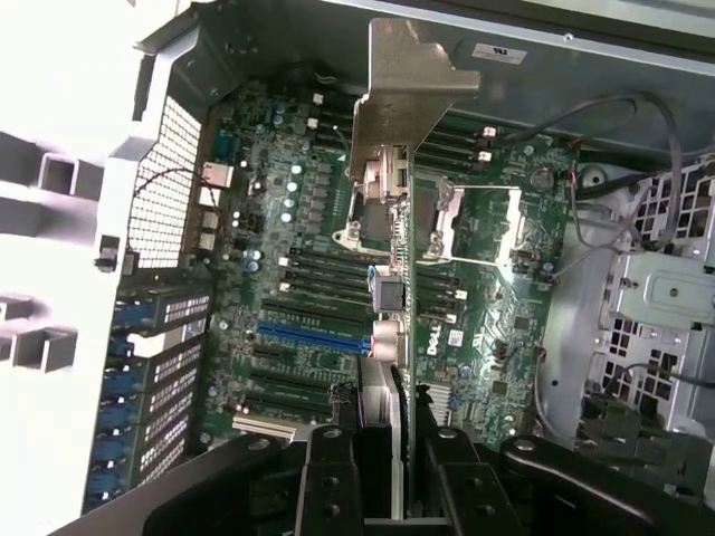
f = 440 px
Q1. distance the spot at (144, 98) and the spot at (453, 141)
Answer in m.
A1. 0.236 m

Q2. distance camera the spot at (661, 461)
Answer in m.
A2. 0.298 m

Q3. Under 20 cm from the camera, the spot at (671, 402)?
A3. no

